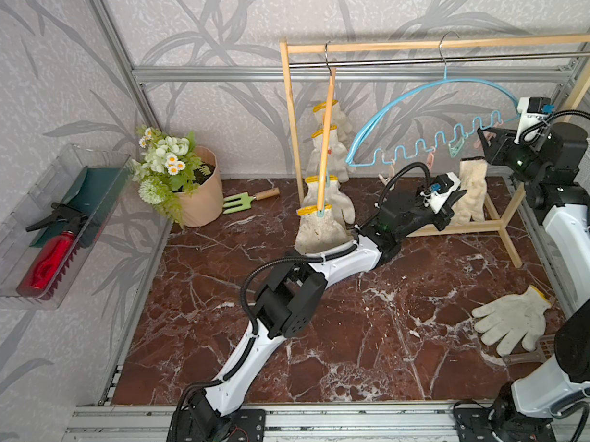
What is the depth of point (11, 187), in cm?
62.9
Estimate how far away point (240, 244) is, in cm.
105.0
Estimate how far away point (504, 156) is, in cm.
71.7
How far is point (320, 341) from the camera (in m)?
0.88
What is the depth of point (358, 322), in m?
0.91
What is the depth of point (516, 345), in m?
0.87
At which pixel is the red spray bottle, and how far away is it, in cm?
(39, 280), 56.7 cm
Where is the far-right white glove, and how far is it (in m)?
(506, 319), 0.907 m
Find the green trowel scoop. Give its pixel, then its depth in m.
(82, 216), 0.676 m
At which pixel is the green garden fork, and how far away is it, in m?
(242, 201), 1.162 m
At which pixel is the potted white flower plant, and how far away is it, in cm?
(182, 177), 88.7 cm
